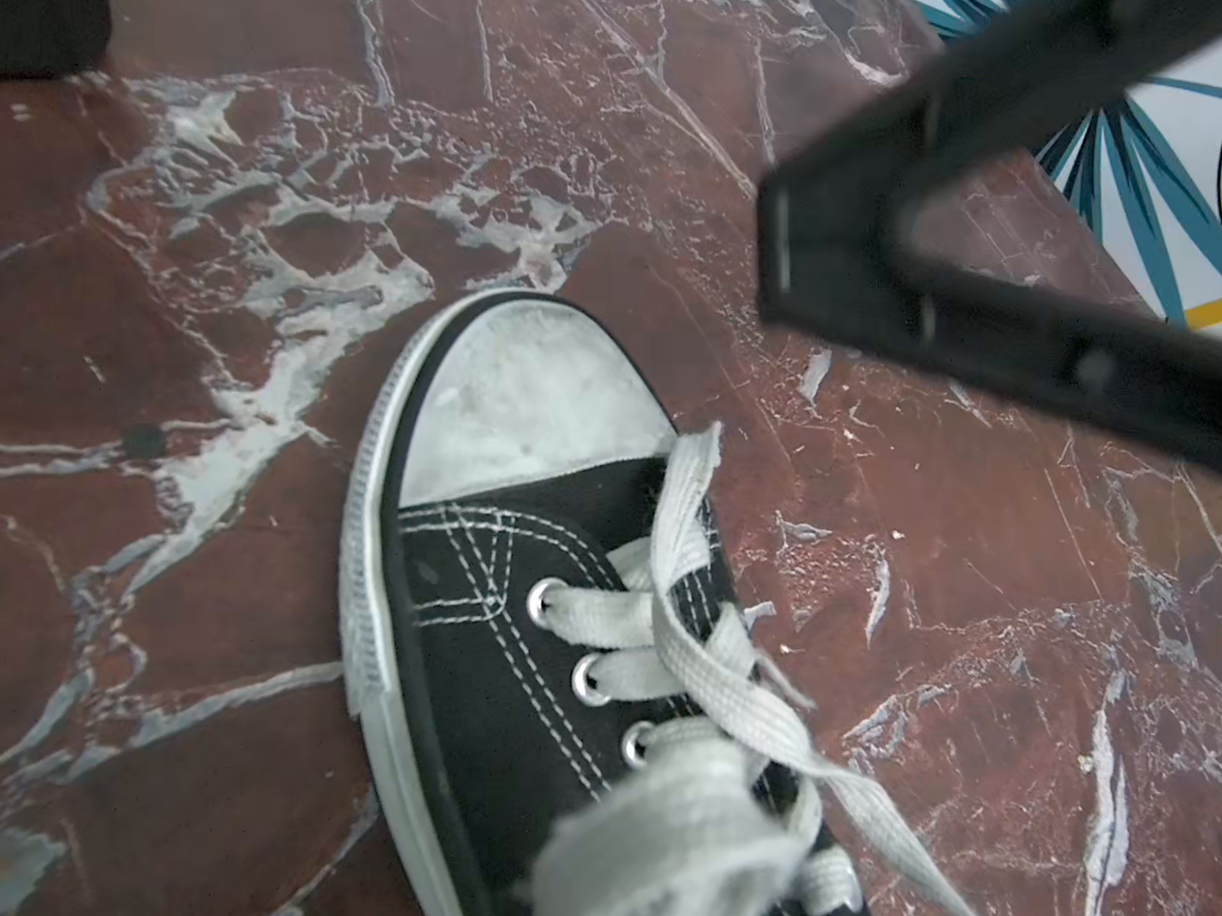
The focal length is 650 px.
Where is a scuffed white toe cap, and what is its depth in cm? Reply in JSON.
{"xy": [537, 407], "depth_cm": 14.3}
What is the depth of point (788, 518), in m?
0.220
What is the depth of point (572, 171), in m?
0.244
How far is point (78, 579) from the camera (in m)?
0.129
